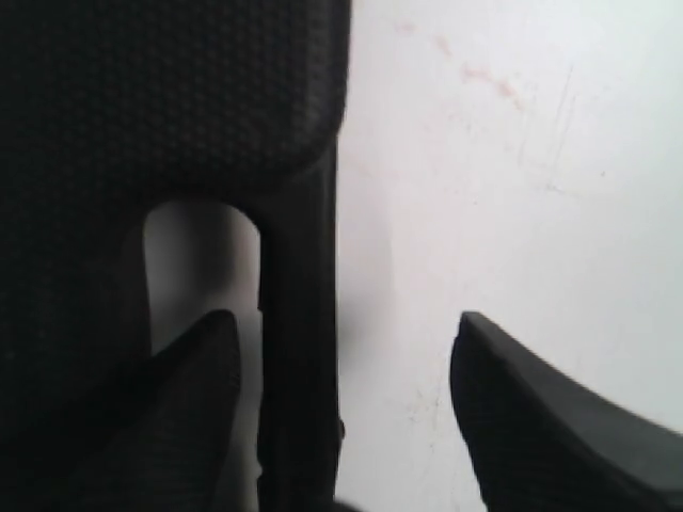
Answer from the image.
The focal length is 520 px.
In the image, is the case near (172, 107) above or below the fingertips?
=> Above.
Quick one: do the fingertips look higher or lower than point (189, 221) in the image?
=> Lower.
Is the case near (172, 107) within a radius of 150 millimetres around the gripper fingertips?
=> Yes.
